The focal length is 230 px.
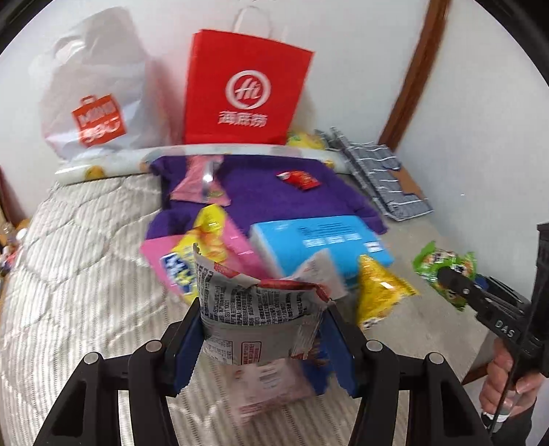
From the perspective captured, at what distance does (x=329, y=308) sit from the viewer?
0.09 meters

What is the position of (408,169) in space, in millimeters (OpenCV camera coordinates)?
(481, -202, 695)

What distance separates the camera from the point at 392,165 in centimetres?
61.4

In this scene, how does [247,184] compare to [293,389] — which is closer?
[293,389]

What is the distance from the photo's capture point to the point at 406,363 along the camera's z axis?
6.0 cm

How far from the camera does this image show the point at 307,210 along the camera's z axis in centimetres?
37.0

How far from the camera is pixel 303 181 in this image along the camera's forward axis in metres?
0.41

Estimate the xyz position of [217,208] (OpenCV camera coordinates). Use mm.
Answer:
(-58, -15, 224)

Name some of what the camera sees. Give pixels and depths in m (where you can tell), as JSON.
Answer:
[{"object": "grey packet", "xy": [256, 315], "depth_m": 0.089}, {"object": "white plastic bag", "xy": [95, 86]}]

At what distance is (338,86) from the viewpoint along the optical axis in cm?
55.3

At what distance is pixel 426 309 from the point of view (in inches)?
10.80

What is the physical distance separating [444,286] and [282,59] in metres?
0.45

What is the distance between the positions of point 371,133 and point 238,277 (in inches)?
32.03

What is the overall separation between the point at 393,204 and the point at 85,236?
1.819 ft

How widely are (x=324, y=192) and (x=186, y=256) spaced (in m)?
0.32

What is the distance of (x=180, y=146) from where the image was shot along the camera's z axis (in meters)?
0.36

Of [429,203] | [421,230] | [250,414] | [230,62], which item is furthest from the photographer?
[429,203]

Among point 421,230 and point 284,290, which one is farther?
point 421,230
